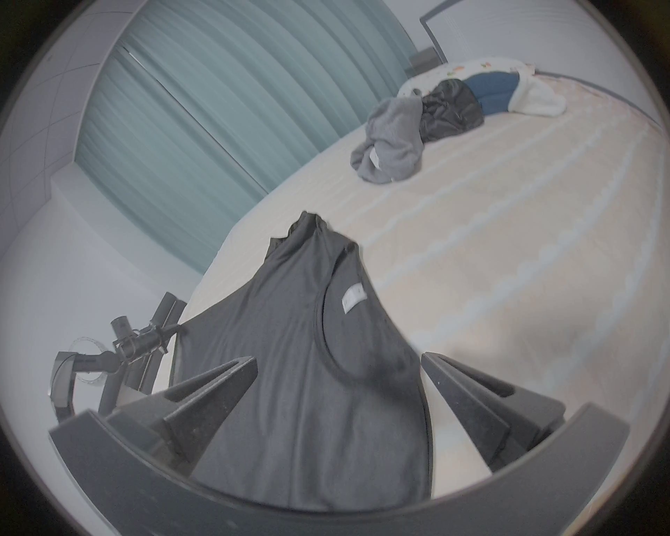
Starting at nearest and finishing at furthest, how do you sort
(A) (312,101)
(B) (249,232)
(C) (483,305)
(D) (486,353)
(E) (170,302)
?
(D) (486,353) → (C) (483,305) → (B) (249,232) → (A) (312,101) → (E) (170,302)

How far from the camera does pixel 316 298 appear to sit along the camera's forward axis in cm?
23.4

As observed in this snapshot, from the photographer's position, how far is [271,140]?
3.911 feet

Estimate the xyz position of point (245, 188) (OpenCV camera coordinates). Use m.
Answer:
(-0.799, -0.713, 1.465)

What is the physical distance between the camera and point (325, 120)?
3.679ft

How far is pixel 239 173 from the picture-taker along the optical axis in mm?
1355

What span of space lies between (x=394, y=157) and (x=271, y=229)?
0.444 meters

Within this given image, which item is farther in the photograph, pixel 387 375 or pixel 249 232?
pixel 249 232

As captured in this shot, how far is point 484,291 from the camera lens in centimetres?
12.6

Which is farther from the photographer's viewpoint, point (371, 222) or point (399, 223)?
point (371, 222)

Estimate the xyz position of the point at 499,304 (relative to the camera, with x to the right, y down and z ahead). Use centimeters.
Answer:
(13.2, 2.9, 11.2)

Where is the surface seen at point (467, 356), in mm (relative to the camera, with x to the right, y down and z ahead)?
(100, 66, 108)

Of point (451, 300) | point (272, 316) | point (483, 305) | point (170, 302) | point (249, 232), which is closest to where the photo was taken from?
point (483, 305)

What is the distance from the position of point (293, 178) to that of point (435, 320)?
3.643 ft

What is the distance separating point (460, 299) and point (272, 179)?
1638 millimetres

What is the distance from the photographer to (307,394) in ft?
0.508

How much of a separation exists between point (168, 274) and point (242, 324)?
253.2 cm

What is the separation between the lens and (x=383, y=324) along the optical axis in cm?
16.1

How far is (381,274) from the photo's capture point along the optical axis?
0.204 metres

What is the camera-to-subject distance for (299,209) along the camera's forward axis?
0.529 meters

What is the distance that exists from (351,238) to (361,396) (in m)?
0.213

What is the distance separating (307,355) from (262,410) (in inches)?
3.67

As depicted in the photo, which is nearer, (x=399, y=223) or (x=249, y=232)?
(x=399, y=223)
